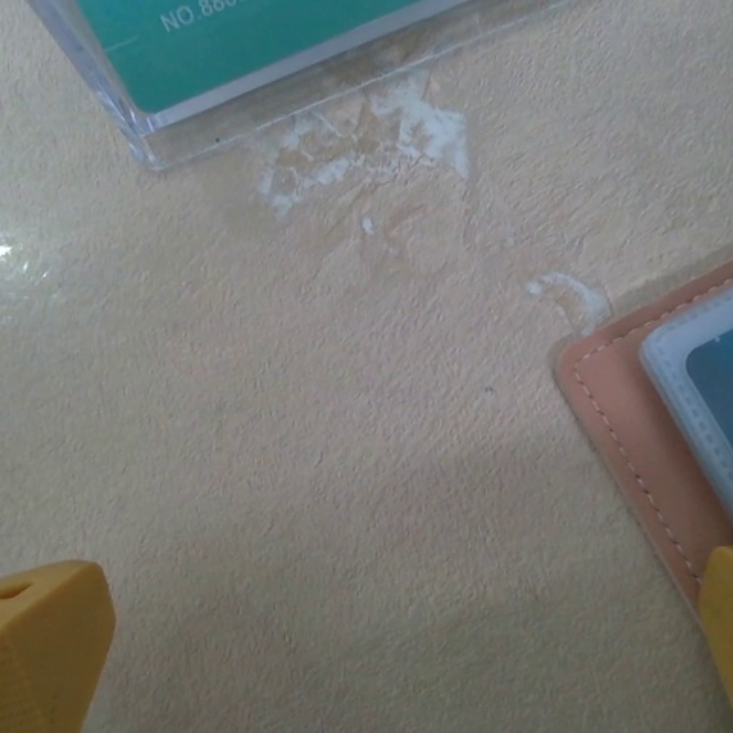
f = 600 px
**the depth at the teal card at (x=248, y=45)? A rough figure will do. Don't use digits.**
One hundred eight millimetres.

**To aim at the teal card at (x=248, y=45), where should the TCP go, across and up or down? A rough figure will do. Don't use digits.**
Twenty-eight millimetres to the left, seventy-seven millimetres up.

